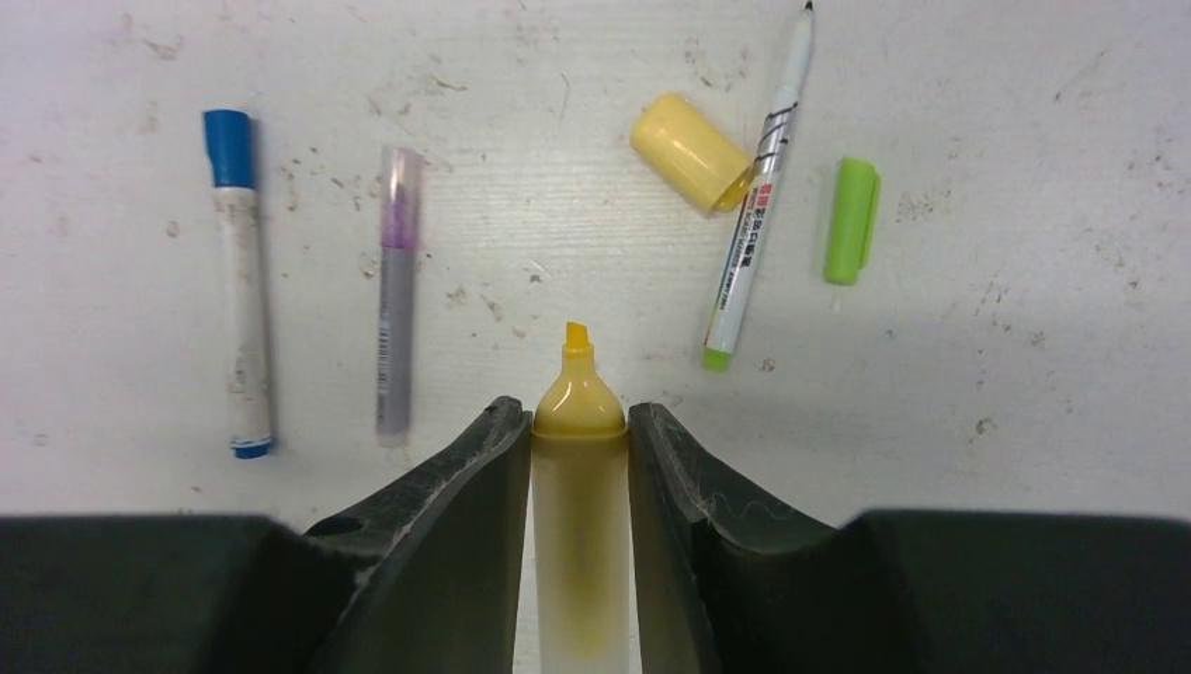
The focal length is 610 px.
[request] With the camera turning leftward, would whatever is at the centre of the current view leave the shot earlier or later than the green cap at (857, 188)?
[reply] later
[request] After exchanging the positions of the yellow marker at (580, 431) and the purple pen at (403, 162), would the camera see the purple pen at (403, 162) as the nearer of the two?
[reply] yes
[request] Calling sorted(objects, key=lambda o: o.y) on pixel coordinates with y pointing down, which is last, the green cap at (857, 188) or the yellow marker at (580, 431)?
[reply] the yellow marker
[request] Suppose a person claims the purple pen at (403, 162) is farther from the lens than the yellow marker at (580, 431). Is that person wrong or right?
[reply] right
[request] To bring the green cap at (857, 188) to the middle of the view, should the image content be dragged left or right?
[reply] left
[request] In a horizontally mirrored copy of this shot, the yellow cap at (705, 167) sits on which side of the purple pen at (403, 162), left or right?
[reply] left
